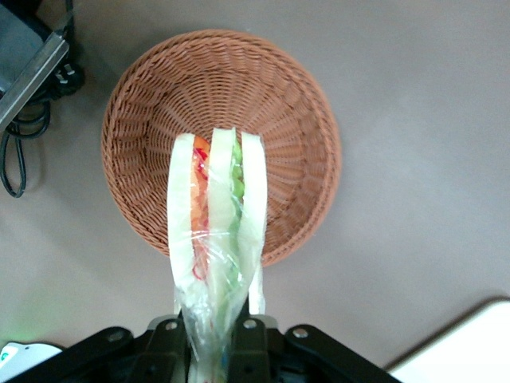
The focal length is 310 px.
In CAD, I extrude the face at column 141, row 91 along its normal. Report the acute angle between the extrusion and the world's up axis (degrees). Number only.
62
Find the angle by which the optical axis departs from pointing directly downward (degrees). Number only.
18
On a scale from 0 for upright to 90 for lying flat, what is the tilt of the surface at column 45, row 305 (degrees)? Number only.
90
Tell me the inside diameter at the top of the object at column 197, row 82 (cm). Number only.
27
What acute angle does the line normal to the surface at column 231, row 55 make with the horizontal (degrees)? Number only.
33
